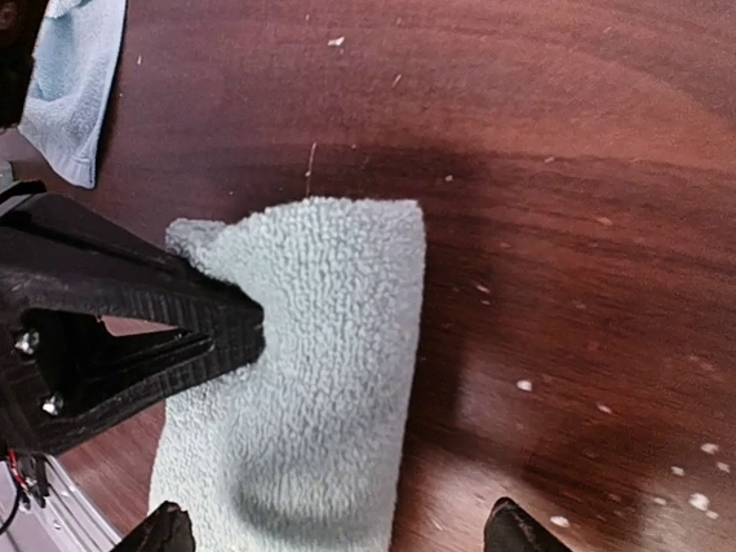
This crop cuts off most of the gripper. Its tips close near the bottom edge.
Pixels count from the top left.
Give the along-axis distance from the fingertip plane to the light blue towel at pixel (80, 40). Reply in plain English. The approach-axis offset between the TCP and the light blue towel at pixel (80, 40) is 20.2 centimetres.
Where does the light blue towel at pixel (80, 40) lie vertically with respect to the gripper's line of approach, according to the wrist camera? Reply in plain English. In the gripper frame, the light blue towel at pixel (80, 40)'s up/down displacement from the approach line is 14.8 centimetres up.
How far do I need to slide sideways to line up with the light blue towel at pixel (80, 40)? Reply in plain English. The lateral offset of the light blue towel at pixel (80, 40) from the gripper fingertips is 16.2 centimetres to the left.
